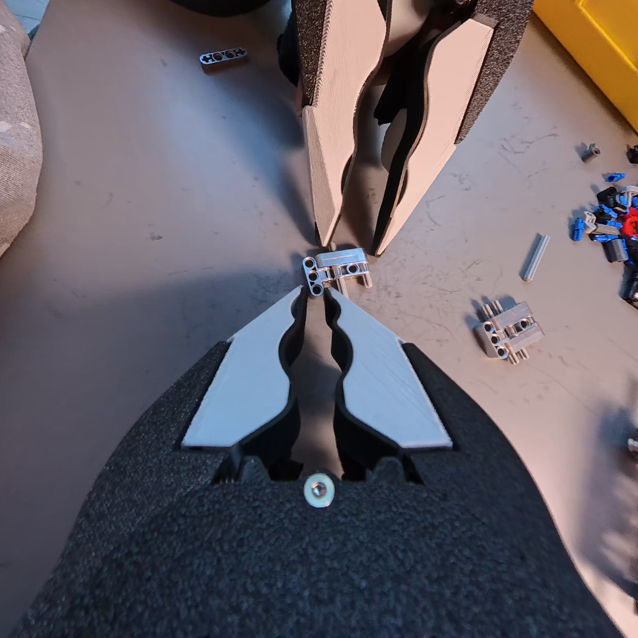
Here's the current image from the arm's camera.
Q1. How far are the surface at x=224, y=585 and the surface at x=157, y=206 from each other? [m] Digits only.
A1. 0.17

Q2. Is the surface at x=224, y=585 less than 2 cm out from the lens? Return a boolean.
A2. false

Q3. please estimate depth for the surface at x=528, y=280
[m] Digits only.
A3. 0.18

